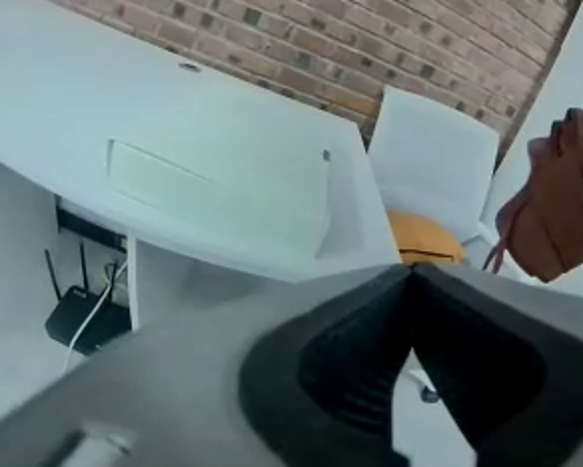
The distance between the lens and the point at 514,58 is 68.6cm.
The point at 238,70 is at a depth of 80.6cm.
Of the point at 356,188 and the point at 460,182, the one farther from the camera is the point at 460,182.
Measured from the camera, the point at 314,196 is 36.8cm away.
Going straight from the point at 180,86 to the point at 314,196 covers 44.2cm.
